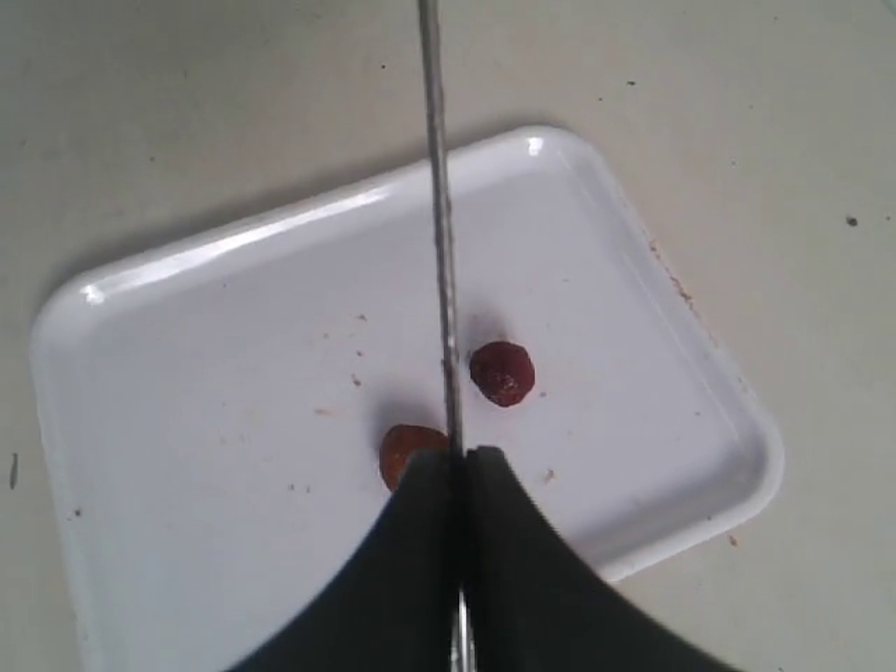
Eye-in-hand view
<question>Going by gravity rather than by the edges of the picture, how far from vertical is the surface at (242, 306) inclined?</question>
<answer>89°</answer>
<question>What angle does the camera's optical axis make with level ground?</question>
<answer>66°</answer>
